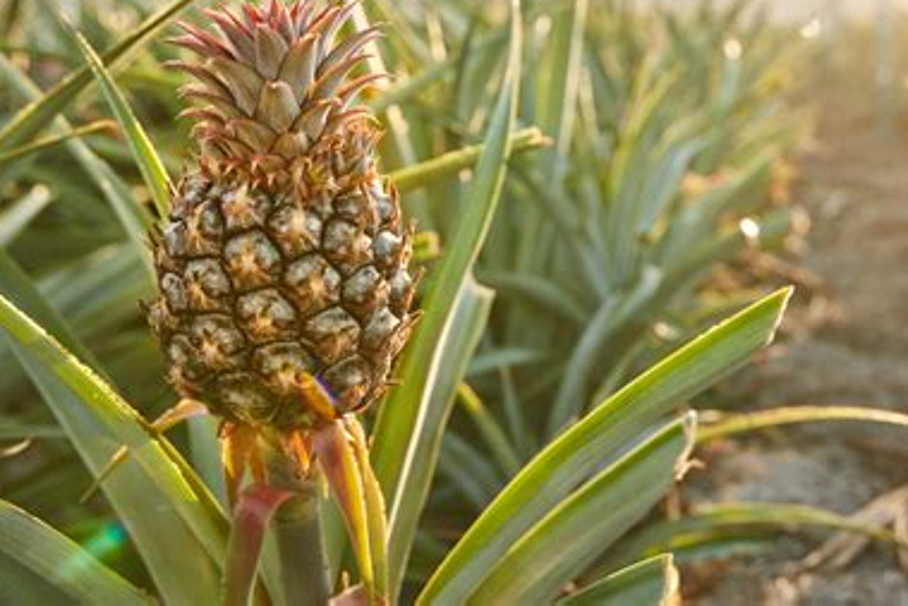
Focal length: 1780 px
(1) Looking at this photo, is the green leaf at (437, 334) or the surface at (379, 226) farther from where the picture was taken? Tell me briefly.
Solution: The green leaf at (437, 334) sits farther back.
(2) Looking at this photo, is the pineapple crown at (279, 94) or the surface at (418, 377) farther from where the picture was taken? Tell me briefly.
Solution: The surface at (418, 377) sits farther back.
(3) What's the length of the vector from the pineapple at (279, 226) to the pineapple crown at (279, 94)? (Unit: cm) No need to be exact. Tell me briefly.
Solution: About 7 centimeters.
